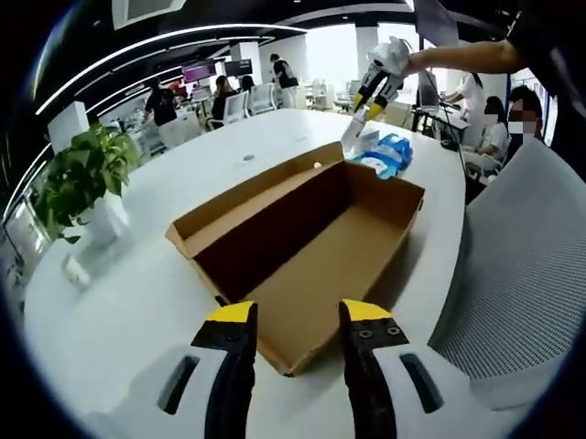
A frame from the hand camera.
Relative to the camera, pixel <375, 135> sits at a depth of 55.0 centimeters.
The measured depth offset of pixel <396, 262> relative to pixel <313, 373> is 10.2 centimeters.
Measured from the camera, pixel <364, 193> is 33.2 centimeters away.
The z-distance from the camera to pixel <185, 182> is 50.5 centimeters.
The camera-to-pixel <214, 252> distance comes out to 20.0 centimeters.
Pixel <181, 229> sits 29.5 centimeters from the camera.
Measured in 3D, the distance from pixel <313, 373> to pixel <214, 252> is 17.7 centimeters.
